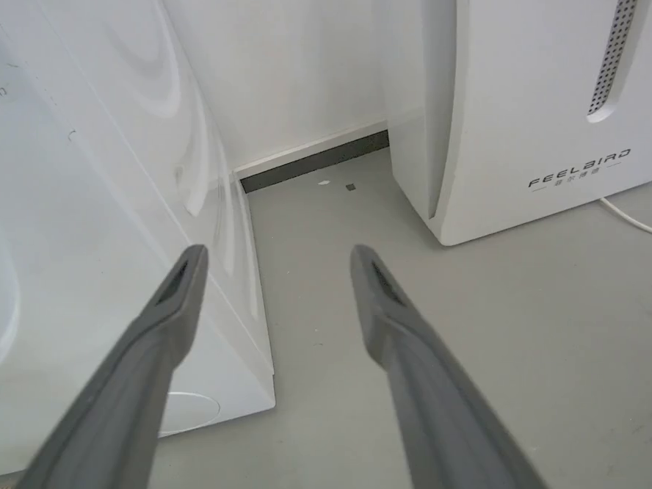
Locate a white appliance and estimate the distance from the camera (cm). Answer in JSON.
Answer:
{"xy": [538, 85], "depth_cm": 41.4}

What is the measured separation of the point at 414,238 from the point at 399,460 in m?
0.34

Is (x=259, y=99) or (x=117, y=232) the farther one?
(x=259, y=99)

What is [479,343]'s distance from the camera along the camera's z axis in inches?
19.75

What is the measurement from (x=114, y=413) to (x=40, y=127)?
18.2cm

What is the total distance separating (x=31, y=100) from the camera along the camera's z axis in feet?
0.52

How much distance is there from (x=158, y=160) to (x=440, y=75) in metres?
0.33

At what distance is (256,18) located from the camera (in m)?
0.61

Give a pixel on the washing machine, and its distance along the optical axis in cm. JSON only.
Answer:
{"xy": [61, 195], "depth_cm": 19.4}

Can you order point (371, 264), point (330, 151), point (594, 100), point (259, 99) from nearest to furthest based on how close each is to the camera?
point (371, 264) → point (594, 100) → point (259, 99) → point (330, 151)

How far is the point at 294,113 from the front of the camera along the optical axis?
0.74 m

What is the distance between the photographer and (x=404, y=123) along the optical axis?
0.55m

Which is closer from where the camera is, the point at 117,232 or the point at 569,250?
the point at 117,232

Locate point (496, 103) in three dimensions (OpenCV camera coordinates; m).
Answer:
(0.185, -0.154, 0.418)

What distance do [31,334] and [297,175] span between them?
2.120 feet

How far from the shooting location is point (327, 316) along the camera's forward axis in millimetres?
569

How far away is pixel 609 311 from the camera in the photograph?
496 mm

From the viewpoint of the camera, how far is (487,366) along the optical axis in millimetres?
479

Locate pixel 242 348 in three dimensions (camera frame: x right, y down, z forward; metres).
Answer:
(-0.088, 0.110, 0.376)
